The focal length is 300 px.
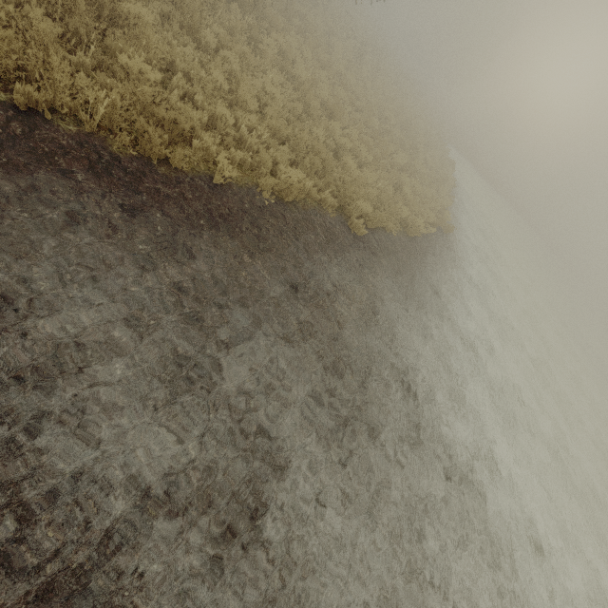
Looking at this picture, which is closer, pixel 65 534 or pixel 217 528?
pixel 65 534

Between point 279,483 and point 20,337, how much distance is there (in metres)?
3.39

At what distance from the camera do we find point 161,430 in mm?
3449

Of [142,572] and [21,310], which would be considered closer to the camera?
[142,572]

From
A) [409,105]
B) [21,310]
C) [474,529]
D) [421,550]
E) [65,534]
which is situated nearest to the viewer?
[65,534]

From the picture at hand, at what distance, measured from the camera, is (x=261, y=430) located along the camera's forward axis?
4.21 m

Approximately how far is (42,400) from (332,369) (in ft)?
13.4

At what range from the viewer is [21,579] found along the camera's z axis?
2393 mm

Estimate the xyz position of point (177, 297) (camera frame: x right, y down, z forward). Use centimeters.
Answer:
(-179, -9, 430)

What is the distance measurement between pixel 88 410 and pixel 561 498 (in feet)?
43.9

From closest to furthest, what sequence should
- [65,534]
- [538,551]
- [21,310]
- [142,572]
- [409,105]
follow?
[65,534]
[142,572]
[21,310]
[538,551]
[409,105]

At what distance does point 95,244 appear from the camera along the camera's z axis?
12.8 ft

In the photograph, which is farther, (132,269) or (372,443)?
(372,443)

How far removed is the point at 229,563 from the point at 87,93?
20.9 feet

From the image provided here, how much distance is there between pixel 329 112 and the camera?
10.6m

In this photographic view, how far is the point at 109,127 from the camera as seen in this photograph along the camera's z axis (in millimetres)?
4840

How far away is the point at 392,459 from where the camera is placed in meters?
5.57

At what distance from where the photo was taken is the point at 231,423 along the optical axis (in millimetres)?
3986

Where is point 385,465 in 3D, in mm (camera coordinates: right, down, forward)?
(1437, 2866, 5379)

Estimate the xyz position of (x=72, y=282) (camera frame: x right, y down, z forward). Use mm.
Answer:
(-2705, -250, 3555)

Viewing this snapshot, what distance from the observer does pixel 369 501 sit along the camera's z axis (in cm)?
482
